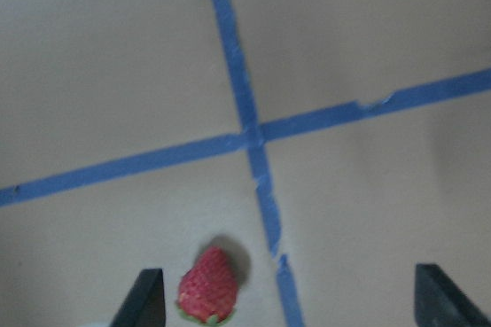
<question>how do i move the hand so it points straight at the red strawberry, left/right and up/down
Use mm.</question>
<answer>left: 36; down: 26</answer>
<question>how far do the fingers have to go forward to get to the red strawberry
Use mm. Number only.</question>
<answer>37</answer>
